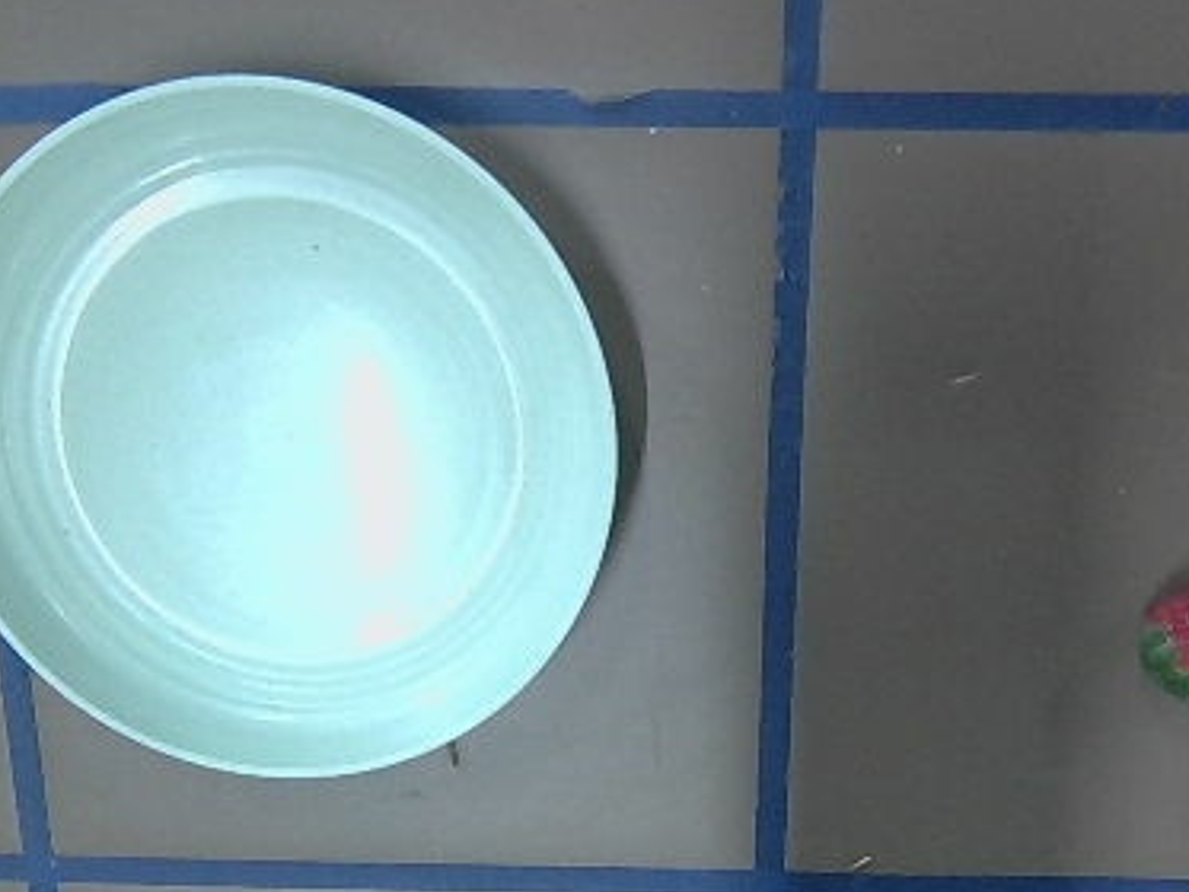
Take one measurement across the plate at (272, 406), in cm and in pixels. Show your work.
True size ≈ 19.4 cm
Edges: (266, 78), (266, 772)
Size in pixels = 772 - 78 = 694 px
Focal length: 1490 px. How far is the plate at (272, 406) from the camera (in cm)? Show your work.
Distance = focal length * true size / size in pixels = 1490 * 19.4 / 694 = 41.7 cm
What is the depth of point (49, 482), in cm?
43.5
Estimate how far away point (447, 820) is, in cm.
47.5
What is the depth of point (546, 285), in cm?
40.7
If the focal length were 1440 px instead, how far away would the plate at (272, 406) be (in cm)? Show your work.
Distance = focal length * true size / size in pixels = 1440 * 19.4 / 694 = 40.3 cm
